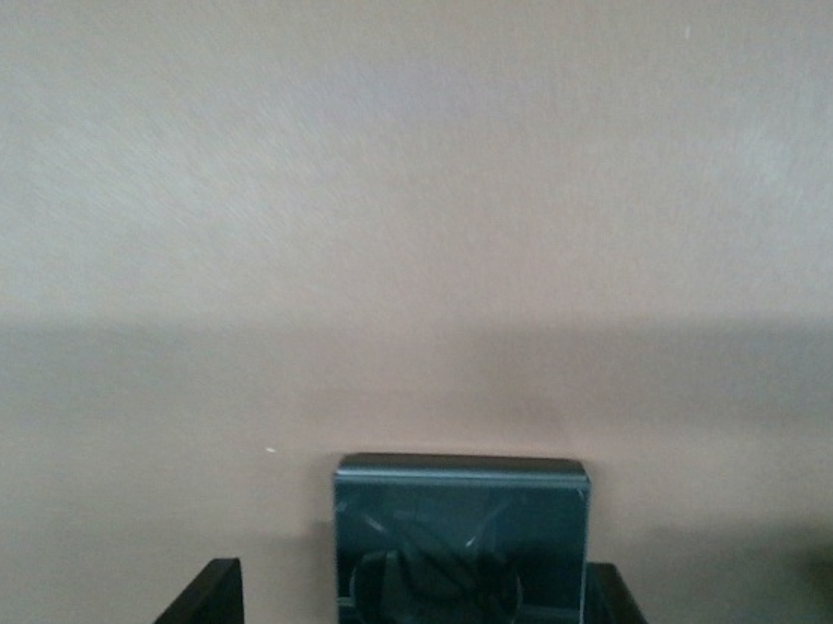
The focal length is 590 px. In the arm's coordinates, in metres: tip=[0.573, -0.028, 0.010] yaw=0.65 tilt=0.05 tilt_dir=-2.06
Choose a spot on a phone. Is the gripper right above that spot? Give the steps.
Phone: at (461, 579)
Going straight down, the gripper lands at: (419, 575)
Error right in the image ≈ 0.012 m
Error up in the image ≈ 0.000 m
Image right, in the arm's axes = (cos(yaw), sin(yaw)) = (cos(0.65), sin(0.65)) = (0.796, 0.605)
Image up, in the arm's axes = (-sin(yaw), cos(yaw)) = (-0.605, 0.796)
Move = error right × image right + error up × image up = 0.012 × (0.796, 0.605) + 0.000 × (-0.605, 0.796) = (0.010, 0.007) m
Target = tip + move = (0.573, -0.028) + (0.010, 0.007) = (0.583, -0.021) m
Distance to move = √(0.010² + 0.007²) = 0.012 m
Lined up (within 0.02 m)? 0.012 < 0.02, so yes
